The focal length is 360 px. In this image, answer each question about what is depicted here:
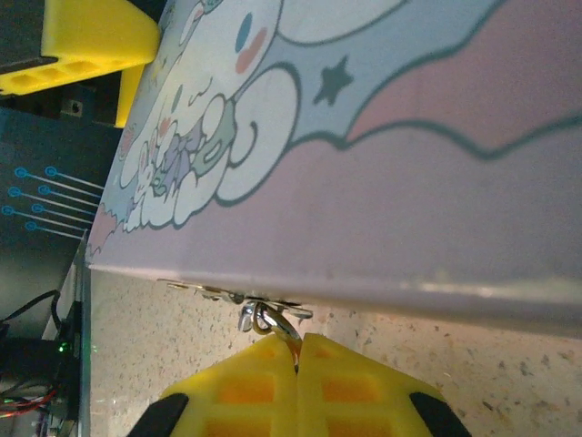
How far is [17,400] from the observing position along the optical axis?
38.2 centimetres

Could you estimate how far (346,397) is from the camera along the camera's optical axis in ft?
0.240

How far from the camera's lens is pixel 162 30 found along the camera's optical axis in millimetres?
144

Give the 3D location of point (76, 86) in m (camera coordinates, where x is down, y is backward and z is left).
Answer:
(-0.076, -0.199, 0.122)

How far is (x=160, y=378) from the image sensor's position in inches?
8.93

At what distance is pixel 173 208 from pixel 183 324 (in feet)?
0.553

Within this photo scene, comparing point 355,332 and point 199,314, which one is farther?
point 199,314

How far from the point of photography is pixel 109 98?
0.209m

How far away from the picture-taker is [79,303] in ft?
1.656

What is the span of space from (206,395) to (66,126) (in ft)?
2.248

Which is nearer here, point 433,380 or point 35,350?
point 433,380

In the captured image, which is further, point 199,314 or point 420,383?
point 199,314

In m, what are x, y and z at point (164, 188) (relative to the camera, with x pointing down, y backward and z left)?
(-0.008, -0.083, 0.030)

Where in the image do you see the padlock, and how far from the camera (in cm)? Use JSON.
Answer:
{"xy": [275, 323], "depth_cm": 9.5}

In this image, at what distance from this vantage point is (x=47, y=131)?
59.6 cm

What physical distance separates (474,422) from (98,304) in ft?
1.447

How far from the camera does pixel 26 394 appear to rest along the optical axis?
38.3cm

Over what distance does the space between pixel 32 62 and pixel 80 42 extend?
0.056 feet
